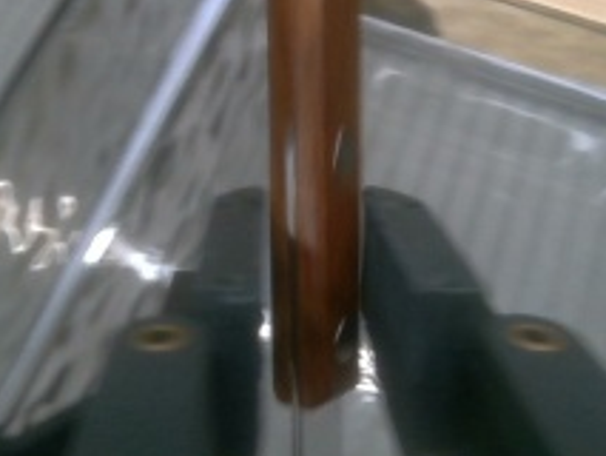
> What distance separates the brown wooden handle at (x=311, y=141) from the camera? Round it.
0.09 metres
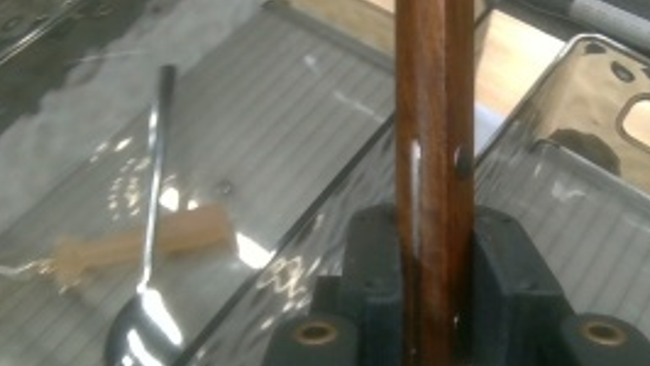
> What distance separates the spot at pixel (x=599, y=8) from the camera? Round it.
1.27 metres
